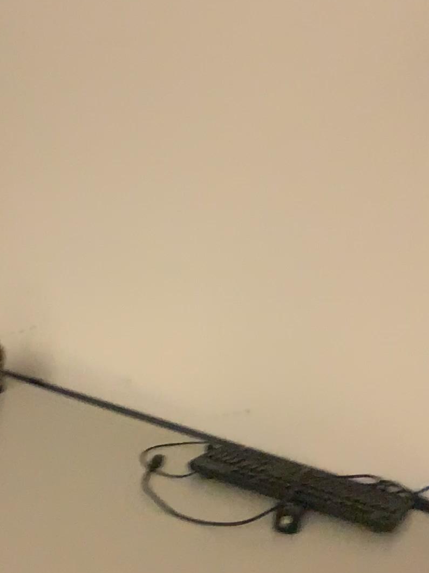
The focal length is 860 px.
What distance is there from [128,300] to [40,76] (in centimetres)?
64

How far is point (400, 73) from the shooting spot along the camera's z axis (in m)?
1.80

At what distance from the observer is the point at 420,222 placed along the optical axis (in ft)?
5.97

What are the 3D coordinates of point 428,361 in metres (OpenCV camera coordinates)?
(0.46, 0.16, 1.85)

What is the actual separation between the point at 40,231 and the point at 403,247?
3.41 ft

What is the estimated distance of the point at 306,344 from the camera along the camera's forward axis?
2.00 meters

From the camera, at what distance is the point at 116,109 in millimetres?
2191

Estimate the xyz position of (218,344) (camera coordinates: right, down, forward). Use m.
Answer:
(0.01, 0.14, 2.13)

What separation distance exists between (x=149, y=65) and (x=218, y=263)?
0.51 meters

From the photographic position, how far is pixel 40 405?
2225 mm

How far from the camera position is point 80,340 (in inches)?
93.4

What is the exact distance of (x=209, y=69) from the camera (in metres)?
2.03

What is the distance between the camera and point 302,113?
192cm

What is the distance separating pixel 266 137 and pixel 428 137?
1.22ft

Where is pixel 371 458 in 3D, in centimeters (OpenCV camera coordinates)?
(36, 39, 195)

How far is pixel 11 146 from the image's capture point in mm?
2397
